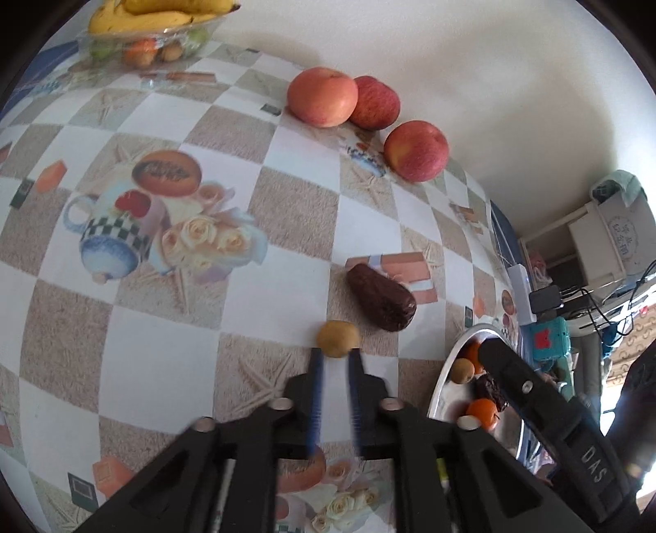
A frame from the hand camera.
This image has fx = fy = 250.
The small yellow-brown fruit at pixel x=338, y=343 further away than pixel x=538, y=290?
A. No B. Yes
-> A
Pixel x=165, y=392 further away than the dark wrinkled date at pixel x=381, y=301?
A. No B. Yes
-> A
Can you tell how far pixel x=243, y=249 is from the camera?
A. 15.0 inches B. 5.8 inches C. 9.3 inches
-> B
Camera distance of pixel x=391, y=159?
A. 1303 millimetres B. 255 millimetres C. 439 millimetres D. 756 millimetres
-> B
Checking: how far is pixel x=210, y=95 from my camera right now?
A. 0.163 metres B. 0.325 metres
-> A
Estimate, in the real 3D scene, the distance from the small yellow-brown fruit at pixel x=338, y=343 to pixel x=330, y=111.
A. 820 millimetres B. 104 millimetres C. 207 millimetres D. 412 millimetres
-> C
